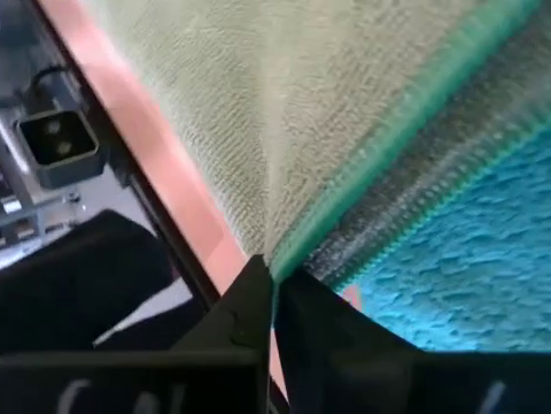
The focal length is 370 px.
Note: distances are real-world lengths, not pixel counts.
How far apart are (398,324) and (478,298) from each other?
2.6 cm

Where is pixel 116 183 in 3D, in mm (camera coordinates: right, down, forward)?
(-119, -18, 269)

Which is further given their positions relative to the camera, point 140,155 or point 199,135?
point 140,155

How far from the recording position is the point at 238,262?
0.634ft

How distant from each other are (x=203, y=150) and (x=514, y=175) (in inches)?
4.13

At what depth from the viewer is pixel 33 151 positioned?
0.230m

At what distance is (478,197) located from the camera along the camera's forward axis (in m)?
0.094

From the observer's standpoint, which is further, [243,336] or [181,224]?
[181,224]

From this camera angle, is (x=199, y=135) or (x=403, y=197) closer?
(x=403, y=197)

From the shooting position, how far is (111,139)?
25.3 cm

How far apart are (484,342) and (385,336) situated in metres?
0.053

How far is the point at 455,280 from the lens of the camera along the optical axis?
0.104 meters

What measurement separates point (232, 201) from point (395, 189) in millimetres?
62

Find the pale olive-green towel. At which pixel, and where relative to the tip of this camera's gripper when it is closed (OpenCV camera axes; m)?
(335,137), offset (0.016, -0.038, -0.004)

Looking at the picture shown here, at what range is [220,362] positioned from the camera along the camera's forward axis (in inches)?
1.34

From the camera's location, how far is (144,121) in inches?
8.54

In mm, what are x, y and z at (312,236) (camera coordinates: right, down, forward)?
(10, 8, 103)

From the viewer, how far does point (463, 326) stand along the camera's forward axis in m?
0.104
